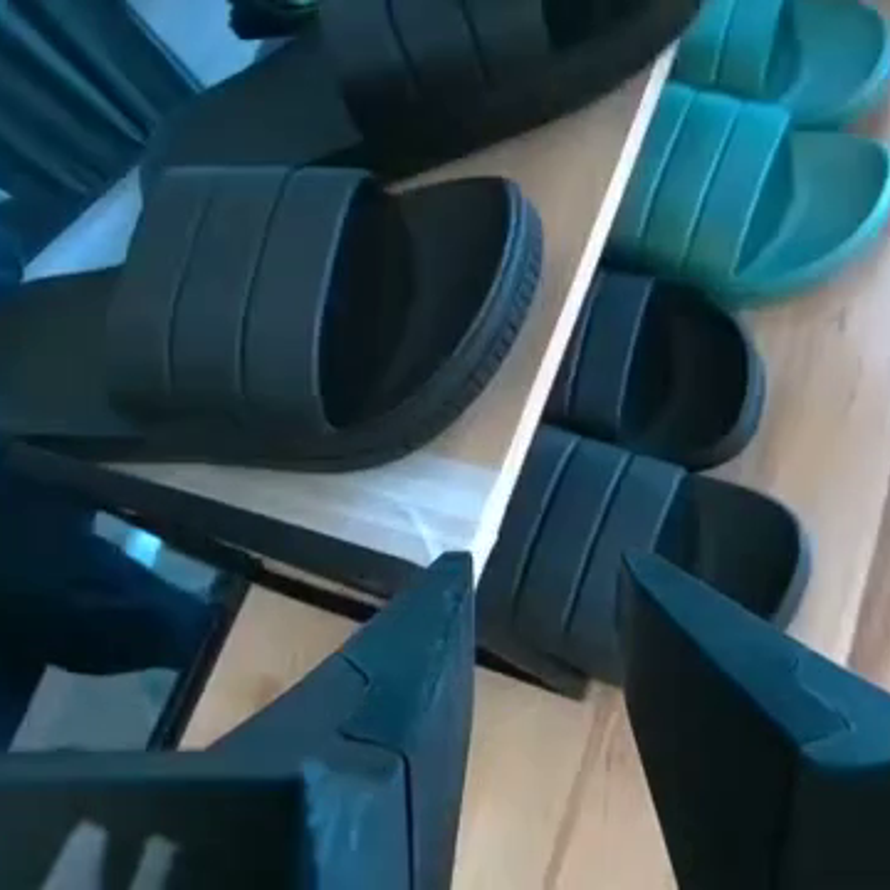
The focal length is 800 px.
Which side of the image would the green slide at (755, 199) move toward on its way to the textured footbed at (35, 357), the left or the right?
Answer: Left.
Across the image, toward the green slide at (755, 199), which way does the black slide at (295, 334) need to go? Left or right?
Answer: Right.
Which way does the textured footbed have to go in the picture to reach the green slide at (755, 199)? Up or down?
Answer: Up.
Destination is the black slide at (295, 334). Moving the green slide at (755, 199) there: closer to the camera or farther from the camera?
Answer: Closer.
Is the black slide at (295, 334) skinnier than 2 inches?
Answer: No.
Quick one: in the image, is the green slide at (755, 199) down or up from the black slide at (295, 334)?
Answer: Up.
